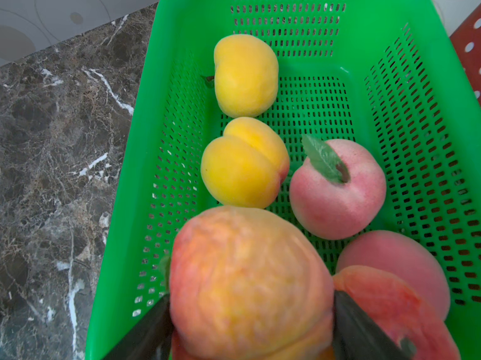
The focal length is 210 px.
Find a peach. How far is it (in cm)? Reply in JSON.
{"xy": [252, 290], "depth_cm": 6.7}
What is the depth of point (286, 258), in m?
0.076
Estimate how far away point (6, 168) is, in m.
0.258
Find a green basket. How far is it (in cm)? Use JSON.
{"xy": [374, 85], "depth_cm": 25.0}
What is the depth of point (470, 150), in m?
0.155
